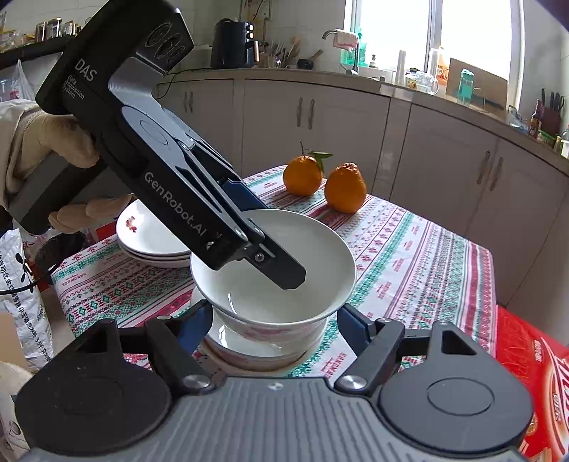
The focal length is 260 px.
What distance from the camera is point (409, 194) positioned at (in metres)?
1.013

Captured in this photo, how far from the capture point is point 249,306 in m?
0.180

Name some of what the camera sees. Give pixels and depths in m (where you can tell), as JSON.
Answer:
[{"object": "tablecloth", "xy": [409, 256], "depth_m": 0.401}, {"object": "cream glove", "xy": [53, 142]}]

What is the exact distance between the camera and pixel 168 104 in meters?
1.603

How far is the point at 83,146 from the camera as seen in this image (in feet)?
0.319

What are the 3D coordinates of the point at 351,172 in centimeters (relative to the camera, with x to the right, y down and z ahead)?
(13.7, -13.0, 45.4)

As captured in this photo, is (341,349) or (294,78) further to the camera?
(294,78)

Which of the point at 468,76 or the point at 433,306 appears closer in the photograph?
the point at 433,306

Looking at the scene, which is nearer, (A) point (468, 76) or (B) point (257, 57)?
(A) point (468, 76)

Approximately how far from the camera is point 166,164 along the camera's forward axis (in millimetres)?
89

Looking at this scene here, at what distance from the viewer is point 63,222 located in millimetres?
128

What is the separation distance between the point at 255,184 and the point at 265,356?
1.467ft

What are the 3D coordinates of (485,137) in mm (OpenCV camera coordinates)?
(794, -401, 702)

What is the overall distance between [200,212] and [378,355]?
0.078 m

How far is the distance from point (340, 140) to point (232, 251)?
1.131 m

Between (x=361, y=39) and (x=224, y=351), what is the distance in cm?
180.3

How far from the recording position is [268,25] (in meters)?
1.386

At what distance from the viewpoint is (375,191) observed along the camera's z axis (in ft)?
3.622
